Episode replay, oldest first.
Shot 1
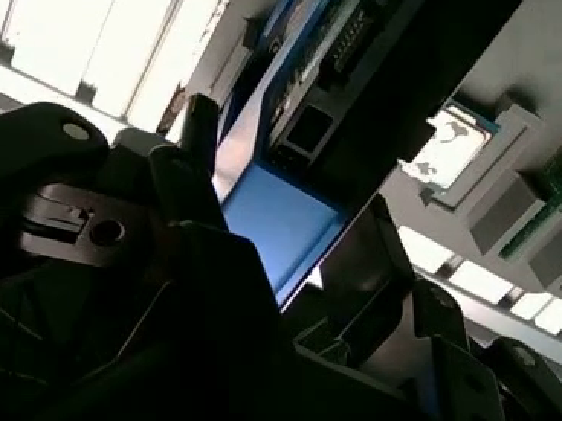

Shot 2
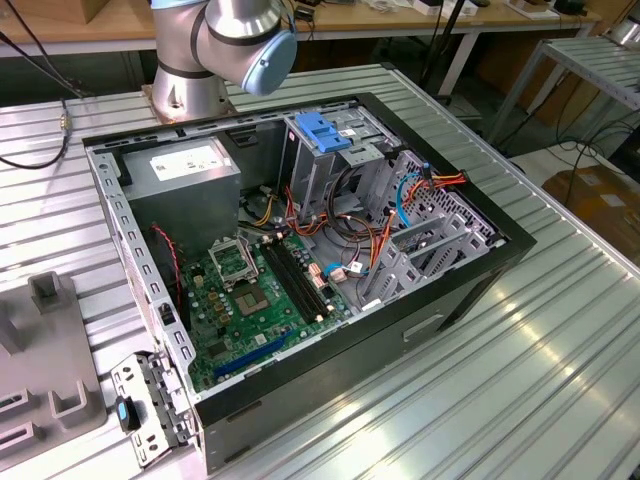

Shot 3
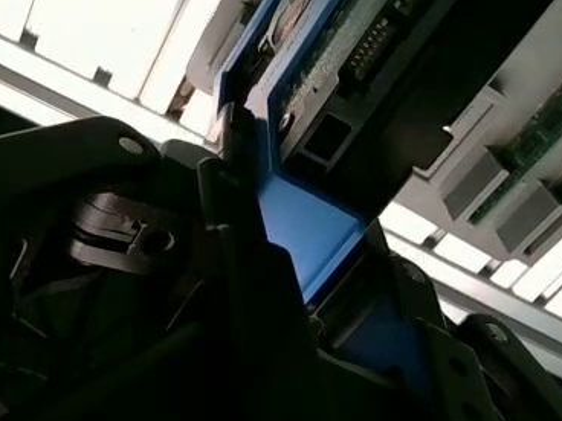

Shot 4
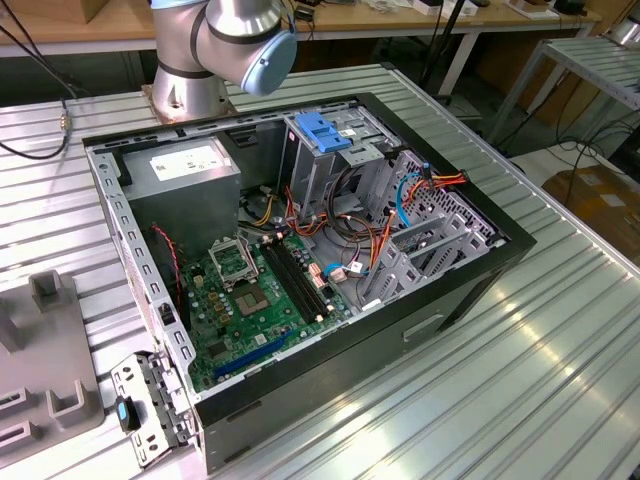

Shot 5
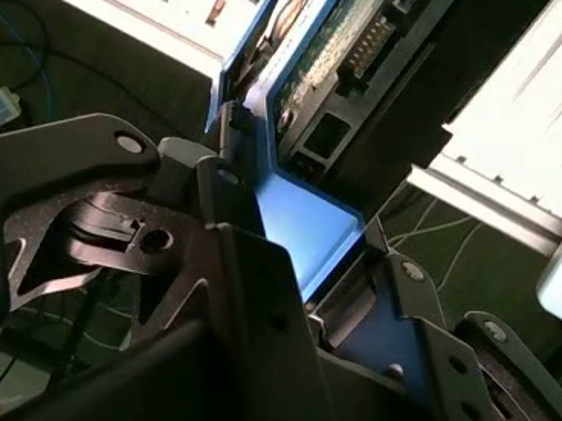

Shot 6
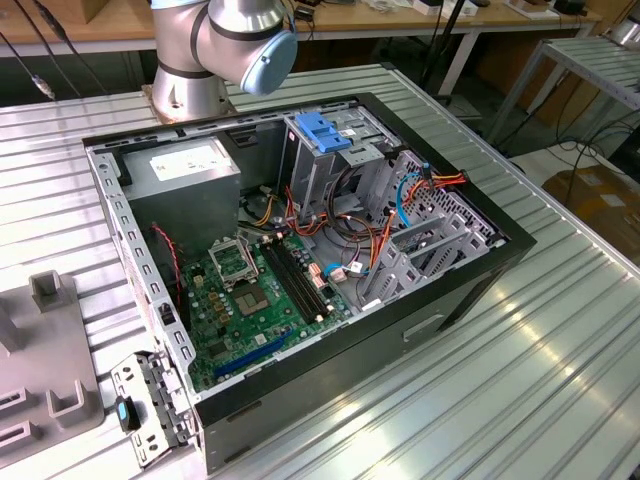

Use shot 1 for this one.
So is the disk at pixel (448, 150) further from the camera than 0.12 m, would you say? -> Yes.
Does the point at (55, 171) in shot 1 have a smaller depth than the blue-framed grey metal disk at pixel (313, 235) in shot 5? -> Yes.
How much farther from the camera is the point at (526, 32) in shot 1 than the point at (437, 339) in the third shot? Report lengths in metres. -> 0.145 m.
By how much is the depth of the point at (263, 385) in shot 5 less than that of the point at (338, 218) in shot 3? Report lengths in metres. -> 0.055 m.
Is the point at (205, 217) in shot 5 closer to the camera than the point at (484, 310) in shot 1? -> Yes.
